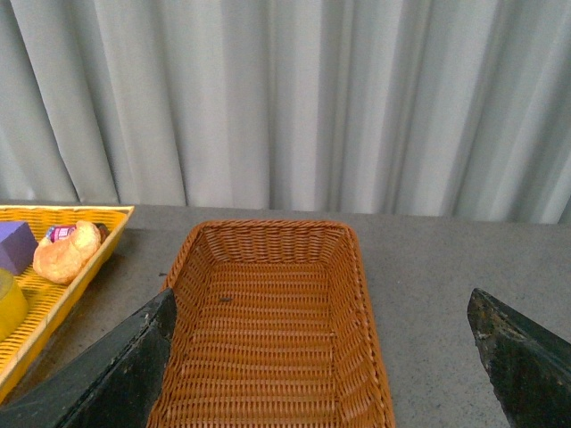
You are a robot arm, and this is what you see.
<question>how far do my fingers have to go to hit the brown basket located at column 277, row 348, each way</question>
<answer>Left 1.9 cm / down 26.7 cm / forward 20.5 cm.</answer>
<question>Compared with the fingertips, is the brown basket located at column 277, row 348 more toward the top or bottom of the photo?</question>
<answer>Bottom.</answer>
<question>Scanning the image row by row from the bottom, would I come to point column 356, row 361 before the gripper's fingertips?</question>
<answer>Yes.</answer>
